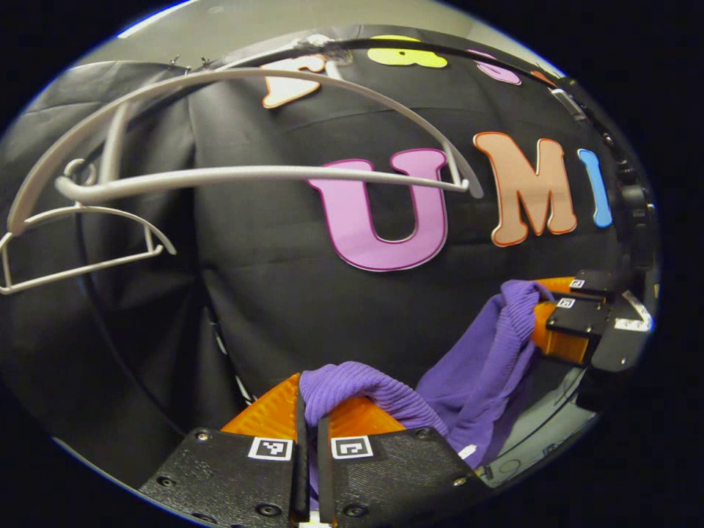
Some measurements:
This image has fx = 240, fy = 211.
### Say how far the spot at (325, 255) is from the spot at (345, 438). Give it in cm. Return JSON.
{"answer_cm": 49.0}

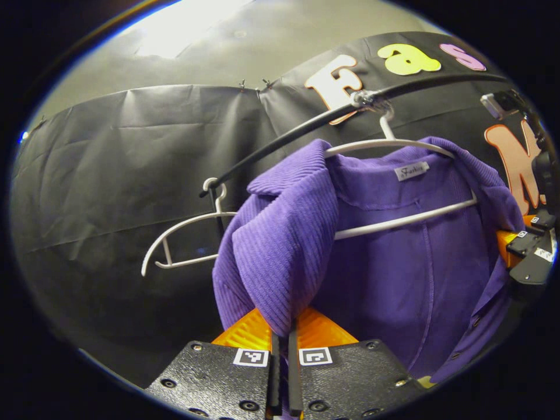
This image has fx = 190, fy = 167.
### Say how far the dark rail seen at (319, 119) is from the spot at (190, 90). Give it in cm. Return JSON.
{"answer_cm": 73.2}

